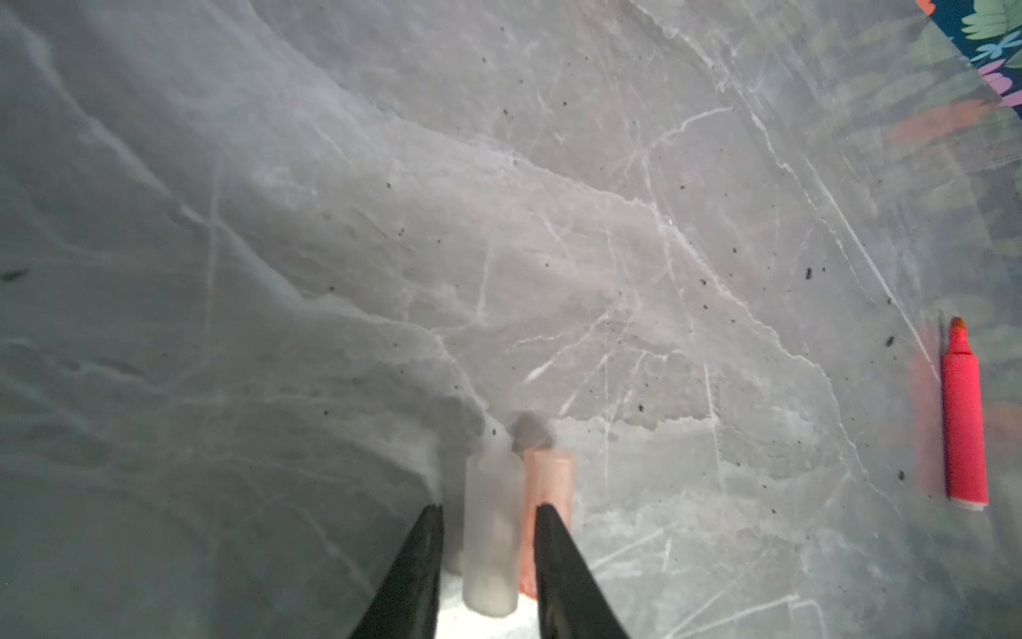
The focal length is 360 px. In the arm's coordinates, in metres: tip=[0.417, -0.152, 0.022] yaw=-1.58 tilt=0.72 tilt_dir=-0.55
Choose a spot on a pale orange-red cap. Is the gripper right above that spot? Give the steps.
Pale orange-red cap: at (552, 475)
Spot straight below the gripper: (487, 530)
Offset right in the image ≈ 0.021 m
Offset up in the image ≈ 0.010 m
Image right, in the arm's axes = (cos(yaw), sin(yaw)) = (cos(-1.58), sin(-1.58)) = (-0.009, -1.000)
Image up, in the arm's axes = (-sin(yaw), cos(yaw)) = (1.000, -0.009)
Move = offset right × image right + offset up × image up = 0.021 × (-0.009, -1.000) + 0.010 × (1.000, -0.009) = (0.010, -0.021) m
Target = tip + move = (0.417, -0.152) + (0.010, -0.021) = (0.427, -0.173) m
Length of the move = √(0.010² + (-0.021)²) = 0.023 m
Lined up (within 0.02 m)? 0.023 ≥ 0.02, so no
